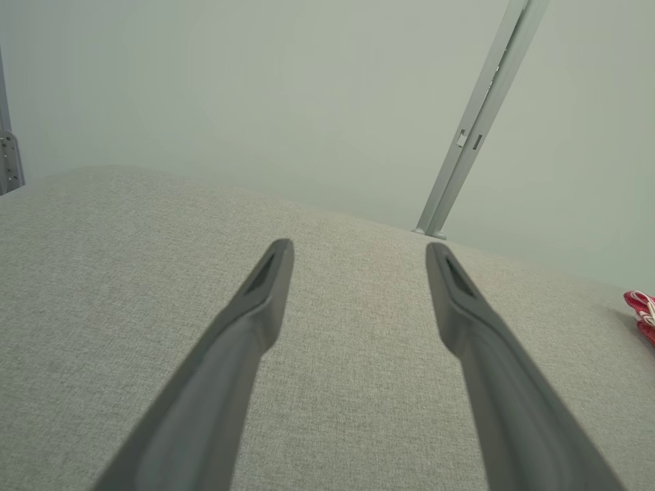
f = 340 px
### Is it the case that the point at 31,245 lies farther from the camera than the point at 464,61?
no

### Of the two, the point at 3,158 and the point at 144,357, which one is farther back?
the point at 3,158

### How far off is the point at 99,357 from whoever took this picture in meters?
0.220m

